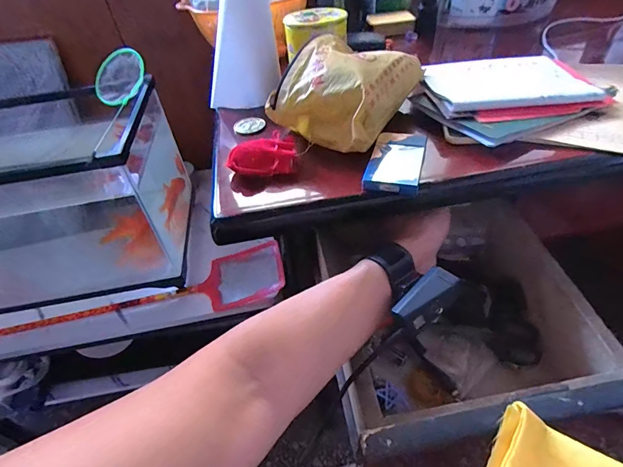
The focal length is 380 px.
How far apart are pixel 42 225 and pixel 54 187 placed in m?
0.394

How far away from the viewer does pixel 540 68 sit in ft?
1.711

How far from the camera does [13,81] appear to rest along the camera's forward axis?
0.869 m

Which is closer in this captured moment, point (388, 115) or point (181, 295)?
point (388, 115)

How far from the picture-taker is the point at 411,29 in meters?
0.758

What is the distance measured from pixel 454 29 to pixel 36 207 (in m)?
0.858

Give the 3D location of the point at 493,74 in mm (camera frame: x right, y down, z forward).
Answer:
(253, -221, 520)

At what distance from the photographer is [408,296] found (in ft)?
1.154

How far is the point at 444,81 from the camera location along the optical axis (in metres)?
0.517

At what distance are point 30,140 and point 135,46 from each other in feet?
1.105

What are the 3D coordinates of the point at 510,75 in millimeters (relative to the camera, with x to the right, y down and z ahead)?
(275, -219, 518)

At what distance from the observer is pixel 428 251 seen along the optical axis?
0.406 m

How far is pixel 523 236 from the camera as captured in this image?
0.456m

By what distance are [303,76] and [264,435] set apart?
0.365m

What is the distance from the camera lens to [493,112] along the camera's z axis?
441mm

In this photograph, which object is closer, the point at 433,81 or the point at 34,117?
the point at 433,81

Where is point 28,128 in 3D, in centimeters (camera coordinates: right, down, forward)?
(-63.1, -23.5, 83.6)

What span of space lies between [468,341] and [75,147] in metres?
0.955

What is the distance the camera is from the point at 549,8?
732mm

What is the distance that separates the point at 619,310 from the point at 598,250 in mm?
171

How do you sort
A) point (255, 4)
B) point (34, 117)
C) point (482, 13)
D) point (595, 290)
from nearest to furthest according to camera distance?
point (255, 4)
point (482, 13)
point (34, 117)
point (595, 290)

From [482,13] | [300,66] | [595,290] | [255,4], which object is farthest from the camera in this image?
[595,290]

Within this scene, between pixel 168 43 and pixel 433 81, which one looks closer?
pixel 433 81
